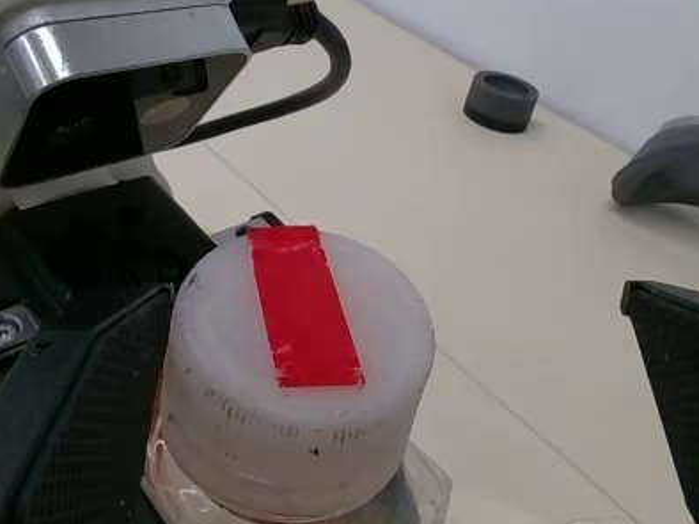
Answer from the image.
Report the depth value at the surface at (384,365).
Answer:
Roughly 9.9 cm.
So how far is the surface at (304,439) from the surface at (384,365)?
Answer:
Roughly 1.5 cm.
which one is more distant the surface at (467,127) or the surface at (59,523)
Answer:
The surface at (467,127).
Find the depth of the surface at (304,439).
Answer:
Roughly 9.2 cm.
How far does the camera sit from the surface at (181,357)?
Answer:
Roughly 9.8 cm.
Kindly provide the distance between the surface at (391,372) and the surface at (43,91).
Answer:
Roughly 6.1 cm.
Estimate how far from the lens the surface at (391,372) is.
Answer:
Roughly 9.8 cm.
